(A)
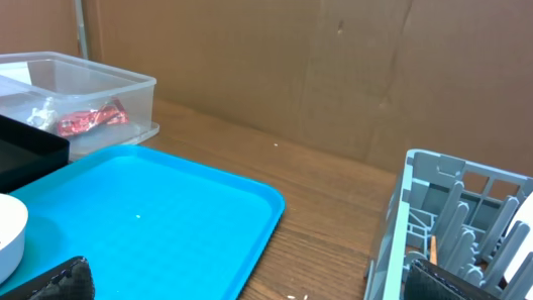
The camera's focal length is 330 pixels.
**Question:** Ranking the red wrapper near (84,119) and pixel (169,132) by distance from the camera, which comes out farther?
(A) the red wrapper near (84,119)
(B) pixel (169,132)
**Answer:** B

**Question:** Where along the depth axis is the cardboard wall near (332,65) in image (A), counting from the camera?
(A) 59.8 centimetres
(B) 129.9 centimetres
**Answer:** A

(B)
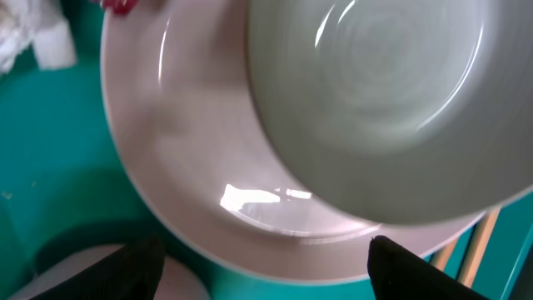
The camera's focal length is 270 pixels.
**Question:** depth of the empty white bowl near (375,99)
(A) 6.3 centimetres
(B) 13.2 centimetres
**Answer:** B

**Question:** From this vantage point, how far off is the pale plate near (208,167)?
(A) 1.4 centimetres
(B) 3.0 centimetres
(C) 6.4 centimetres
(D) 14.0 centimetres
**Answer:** D

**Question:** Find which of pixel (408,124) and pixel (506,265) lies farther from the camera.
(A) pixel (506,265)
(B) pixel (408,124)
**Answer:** A

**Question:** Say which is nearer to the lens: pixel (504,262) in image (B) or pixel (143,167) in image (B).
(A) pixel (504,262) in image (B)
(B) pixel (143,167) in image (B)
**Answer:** B

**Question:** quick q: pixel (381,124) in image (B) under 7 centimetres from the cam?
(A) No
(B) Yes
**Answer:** A

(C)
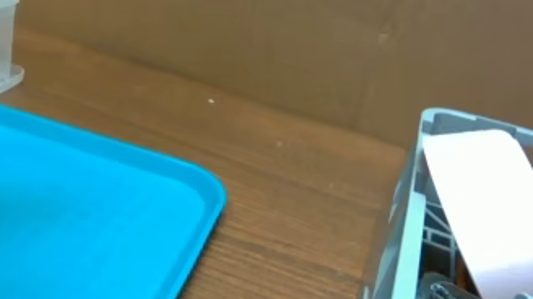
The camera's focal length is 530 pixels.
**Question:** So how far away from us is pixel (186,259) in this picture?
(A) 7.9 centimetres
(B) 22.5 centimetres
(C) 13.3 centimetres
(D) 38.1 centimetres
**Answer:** D

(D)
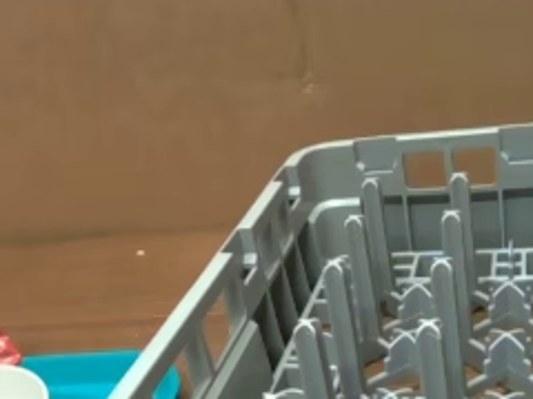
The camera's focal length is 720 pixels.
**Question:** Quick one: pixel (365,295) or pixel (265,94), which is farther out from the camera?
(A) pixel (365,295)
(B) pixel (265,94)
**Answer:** B

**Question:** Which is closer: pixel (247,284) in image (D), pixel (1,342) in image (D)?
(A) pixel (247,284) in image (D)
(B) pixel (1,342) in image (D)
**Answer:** A

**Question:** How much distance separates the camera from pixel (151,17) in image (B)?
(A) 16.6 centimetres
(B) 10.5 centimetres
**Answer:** B

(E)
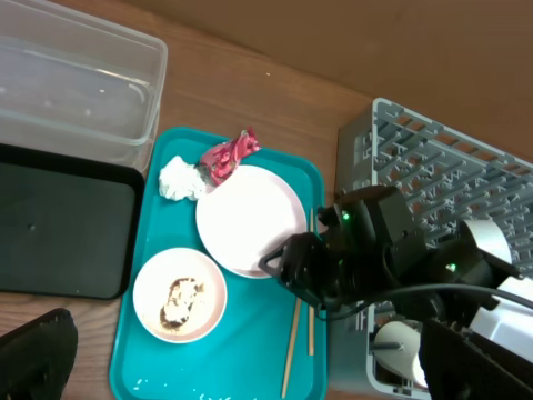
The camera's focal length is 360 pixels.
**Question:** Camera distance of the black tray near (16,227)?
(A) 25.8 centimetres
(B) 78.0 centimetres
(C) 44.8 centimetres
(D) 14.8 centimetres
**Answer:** C

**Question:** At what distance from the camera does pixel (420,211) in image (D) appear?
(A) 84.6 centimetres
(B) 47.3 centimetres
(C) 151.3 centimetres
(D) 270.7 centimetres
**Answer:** B

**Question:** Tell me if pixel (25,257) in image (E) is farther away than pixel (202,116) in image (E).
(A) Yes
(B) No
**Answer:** B

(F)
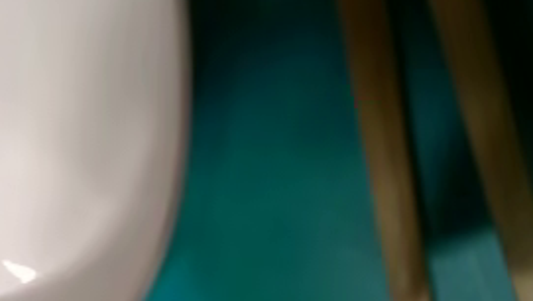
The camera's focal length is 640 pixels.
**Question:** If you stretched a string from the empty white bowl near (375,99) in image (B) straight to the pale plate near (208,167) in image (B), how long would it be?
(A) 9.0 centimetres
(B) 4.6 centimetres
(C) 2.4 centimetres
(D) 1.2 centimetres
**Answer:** A

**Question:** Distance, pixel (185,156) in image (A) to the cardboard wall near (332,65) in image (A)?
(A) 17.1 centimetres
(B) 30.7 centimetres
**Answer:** B

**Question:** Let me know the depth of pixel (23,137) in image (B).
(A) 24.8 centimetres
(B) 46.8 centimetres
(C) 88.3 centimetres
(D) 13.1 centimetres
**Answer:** D

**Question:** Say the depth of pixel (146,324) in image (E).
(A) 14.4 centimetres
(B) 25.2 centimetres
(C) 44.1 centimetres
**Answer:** C

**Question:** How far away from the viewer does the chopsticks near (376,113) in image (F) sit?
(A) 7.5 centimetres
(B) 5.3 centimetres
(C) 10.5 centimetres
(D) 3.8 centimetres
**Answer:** C

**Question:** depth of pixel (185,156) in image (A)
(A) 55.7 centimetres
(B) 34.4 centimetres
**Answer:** A

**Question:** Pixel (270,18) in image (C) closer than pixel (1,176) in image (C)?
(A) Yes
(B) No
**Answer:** B

